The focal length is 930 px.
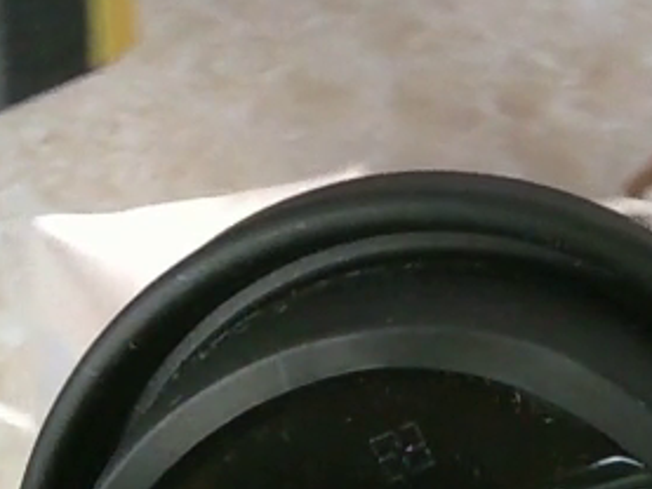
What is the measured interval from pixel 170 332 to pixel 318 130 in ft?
1.850

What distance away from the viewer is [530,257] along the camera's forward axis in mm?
89

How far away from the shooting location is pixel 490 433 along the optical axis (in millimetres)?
80

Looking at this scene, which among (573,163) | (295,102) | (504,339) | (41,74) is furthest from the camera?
(295,102)

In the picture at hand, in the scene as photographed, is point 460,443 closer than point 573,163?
Yes

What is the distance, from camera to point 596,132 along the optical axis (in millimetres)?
614

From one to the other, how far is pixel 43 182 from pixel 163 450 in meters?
0.626

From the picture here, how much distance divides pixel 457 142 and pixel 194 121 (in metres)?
0.192

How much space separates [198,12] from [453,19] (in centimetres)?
20.0

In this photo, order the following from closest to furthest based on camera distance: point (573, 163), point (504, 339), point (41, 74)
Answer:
point (504, 339) → point (41, 74) → point (573, 163)

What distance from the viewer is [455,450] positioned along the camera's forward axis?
0.265ft

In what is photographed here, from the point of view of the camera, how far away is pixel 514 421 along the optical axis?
0.079 m

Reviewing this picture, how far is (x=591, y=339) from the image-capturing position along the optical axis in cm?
8.0

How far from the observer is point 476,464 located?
8.1 centimetres

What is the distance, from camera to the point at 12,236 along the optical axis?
2.156 ft

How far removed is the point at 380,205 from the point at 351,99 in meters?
0.582

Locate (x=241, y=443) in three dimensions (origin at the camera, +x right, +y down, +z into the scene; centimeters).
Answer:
(-0.7, 1.7, 8.3)

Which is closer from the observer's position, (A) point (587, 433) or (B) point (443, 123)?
(A) point (587, 433)

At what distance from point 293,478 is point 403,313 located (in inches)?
0.70

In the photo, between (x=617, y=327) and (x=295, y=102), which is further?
(x=295, y=102)

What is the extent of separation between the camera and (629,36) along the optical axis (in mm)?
650

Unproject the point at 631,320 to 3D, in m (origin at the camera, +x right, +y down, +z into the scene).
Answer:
(0.031, 0.008, 0.090)

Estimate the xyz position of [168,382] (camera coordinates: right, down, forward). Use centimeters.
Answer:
(-1.5, 1.3, 9.1)
